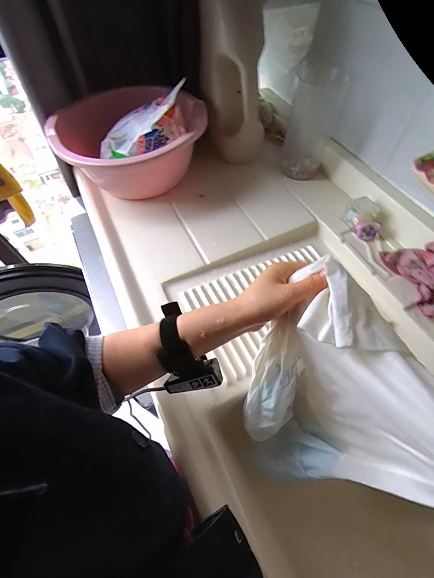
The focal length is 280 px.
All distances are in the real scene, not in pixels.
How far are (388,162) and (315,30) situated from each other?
0.456m

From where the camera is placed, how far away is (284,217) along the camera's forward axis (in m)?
0.702

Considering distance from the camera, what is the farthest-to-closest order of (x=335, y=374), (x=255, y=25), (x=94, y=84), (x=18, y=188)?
(x=94, y=84), (x=18, y=188), (x=255, y=25), (x=335, y=374)

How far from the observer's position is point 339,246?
1.898 ft

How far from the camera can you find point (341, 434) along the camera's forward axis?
383mm

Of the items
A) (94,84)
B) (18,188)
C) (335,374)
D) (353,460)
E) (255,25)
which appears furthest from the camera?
(94,84)

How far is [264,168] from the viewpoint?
0.685m

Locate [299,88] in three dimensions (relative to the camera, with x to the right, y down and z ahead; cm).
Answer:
(16.4, -40.0, 55.6)

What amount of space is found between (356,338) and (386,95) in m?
0.506

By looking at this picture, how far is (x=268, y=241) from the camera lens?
0.584 metres

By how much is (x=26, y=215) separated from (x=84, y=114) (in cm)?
37.0

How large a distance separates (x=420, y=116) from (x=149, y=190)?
0.541m

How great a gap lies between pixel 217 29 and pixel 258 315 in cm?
56.7

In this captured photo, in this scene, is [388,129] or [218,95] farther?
[218,95]

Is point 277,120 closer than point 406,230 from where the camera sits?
No

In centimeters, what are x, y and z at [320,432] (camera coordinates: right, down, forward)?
(16.5, 23.0, 44.8)

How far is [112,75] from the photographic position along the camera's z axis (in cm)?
85.8

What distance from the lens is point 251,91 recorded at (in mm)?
590

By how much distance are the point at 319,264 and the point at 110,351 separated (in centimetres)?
25.2

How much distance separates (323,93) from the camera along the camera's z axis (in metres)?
0.553

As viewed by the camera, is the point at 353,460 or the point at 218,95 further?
the point at 218,95

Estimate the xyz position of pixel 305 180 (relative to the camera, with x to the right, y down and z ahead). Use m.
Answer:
(0.220, -0.268, 0.691)

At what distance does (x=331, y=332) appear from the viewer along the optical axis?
271mm
